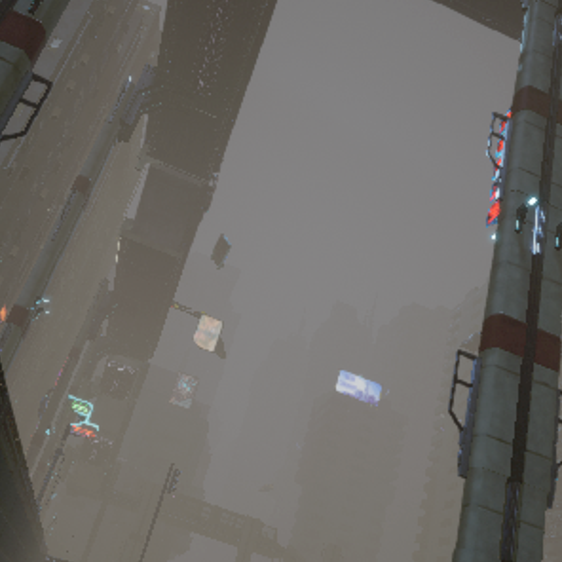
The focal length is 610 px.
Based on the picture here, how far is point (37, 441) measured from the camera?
164 feet

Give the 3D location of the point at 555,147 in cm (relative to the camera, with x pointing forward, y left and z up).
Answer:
(2138, -855, 394)

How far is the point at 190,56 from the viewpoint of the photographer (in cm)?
4052

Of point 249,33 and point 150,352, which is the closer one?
point 249,33

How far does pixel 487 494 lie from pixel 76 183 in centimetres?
2879

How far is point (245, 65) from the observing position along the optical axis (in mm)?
40813

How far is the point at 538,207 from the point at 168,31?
2834 cm

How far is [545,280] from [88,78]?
42.4 metres

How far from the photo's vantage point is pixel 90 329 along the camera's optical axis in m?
57.0

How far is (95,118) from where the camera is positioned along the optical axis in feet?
186

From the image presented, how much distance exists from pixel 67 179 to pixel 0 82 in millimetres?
40534

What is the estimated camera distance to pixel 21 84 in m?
16.2

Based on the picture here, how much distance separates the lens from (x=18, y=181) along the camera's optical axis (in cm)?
4370

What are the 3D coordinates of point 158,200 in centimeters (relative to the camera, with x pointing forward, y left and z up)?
(5051, 1007, 611)

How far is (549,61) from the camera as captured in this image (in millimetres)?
23427

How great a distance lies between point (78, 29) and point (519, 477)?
137 ft

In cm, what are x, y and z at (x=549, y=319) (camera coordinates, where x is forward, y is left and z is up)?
(1775, -737, -125)

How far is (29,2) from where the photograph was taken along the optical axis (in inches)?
677

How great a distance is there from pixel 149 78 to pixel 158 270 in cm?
1826
